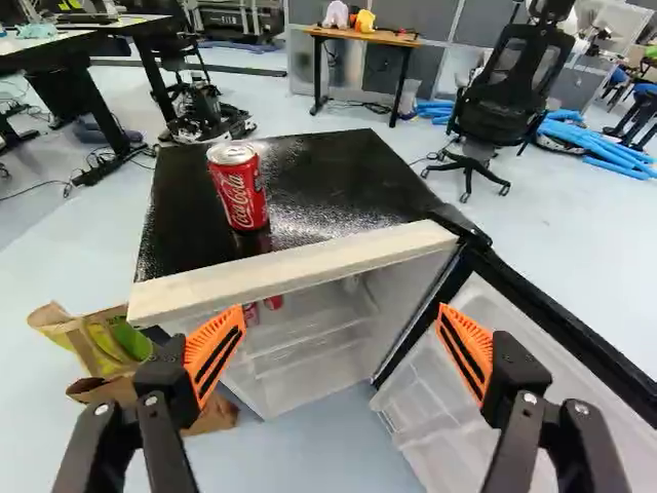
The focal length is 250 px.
What's the depth to the red drink can near (x=238, y=189)? In cm, please.
=> Approximately 30 centimeters.
does the spot at pixel (x=246, y=102) sit further than 190 centimeters away from the lens
=> Yes.
Tell me the distance between the camera and the spot at pixel (x=329, y=84). In cm, please.
=> Approximately 287 centimeters.
How much is the distance from the red drink can near (x=238, y=189) to the spot at pixel (x=389, y=33)? In cm, please.
=> Approximately 287 centimeters.
